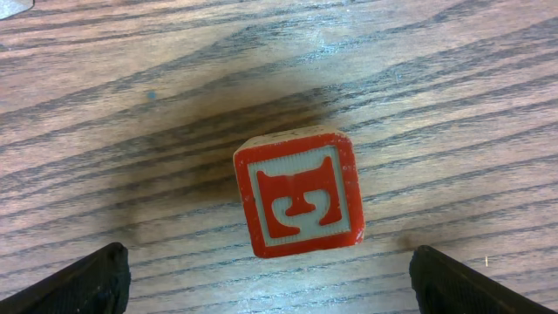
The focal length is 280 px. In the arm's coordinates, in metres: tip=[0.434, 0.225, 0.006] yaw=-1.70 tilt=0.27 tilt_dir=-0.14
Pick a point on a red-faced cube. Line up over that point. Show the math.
Red-faced cube: pixel (298, 194)
Where the gripper would land: (276, 243)
Gap right in the picture ≈ 0.006 m
Gap up in the picture ≈ 0.028 m
Picture right, in the arm's axes = (cos(yaw), sin(yaw)) = (cos(-1.70), sin(-1.70)) = (-0.129, -0.992)
Picture up, in the arm's axes = (-sin(yaw), cos(yaw)) = (0.992, -0.129)
Move = gap right × picture right + gap up × picture up = 0.006 × (-0.129, -0.992) + 0.028 × (0.992, -0.129) = (0.027, -0.010) m
Target = tip + move = (0.434, 0.225) + (0.027, -0.010) = (0.461, 0.215) m
Distance to move = √(0.027² + (-0.010)²) = 0.029 m
Lined up to begin with (within 0.02 m)? 0.029 ≥ 0.02, so no
